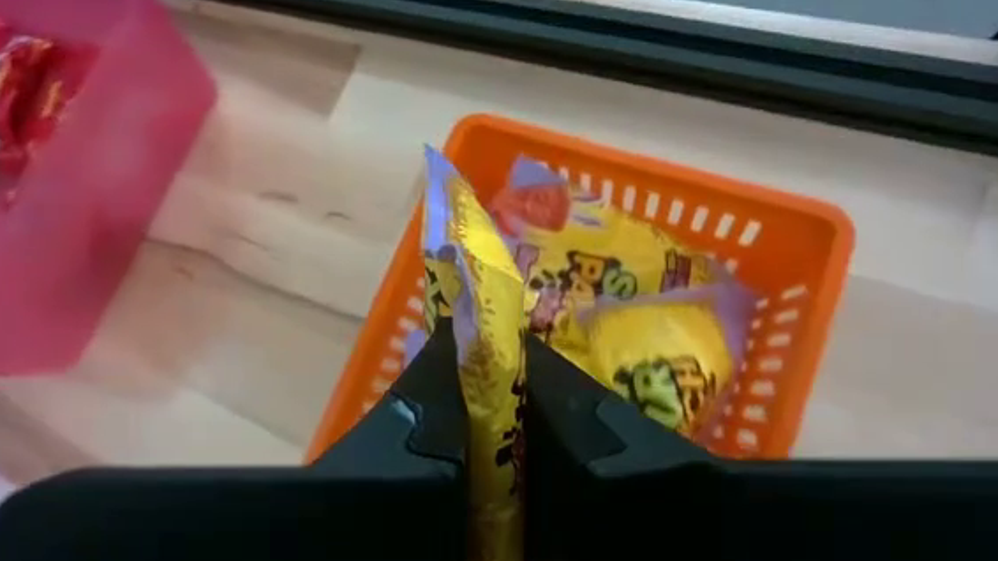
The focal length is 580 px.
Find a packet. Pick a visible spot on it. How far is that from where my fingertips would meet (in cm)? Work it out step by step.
Where the fingertips would meet: at (491, 349), depth ≈ 10.9 cm
Packet: at (669, 336), depth ≈ 14.6 cm
Forward = object depth - fingertip depth = 14.6 - 10.9 = 3.7 cm
Right of the fingertips ≈ 4.9 cm
Down from the fingertips ≈ 0.3 cm
Total distance = √(forward² + right² + down²) = √(3.7² + 4.9² + 0.3²) = 6.1 cm
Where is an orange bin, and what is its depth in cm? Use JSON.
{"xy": [778, 235], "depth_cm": 15.5}
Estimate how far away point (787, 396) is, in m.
0.137
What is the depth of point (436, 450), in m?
0.060
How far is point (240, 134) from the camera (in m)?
0.280
